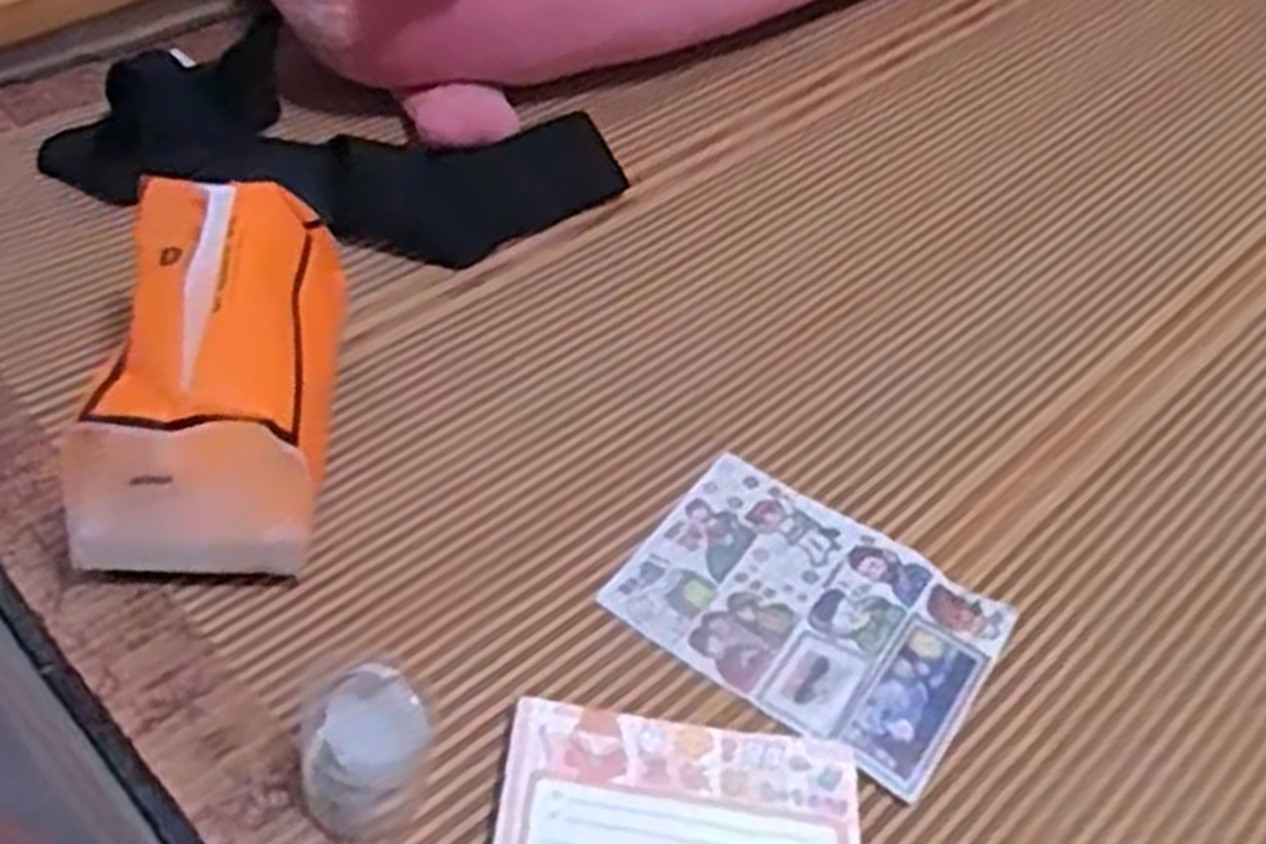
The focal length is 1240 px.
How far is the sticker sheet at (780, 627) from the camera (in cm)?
49.3
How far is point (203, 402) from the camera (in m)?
0.446
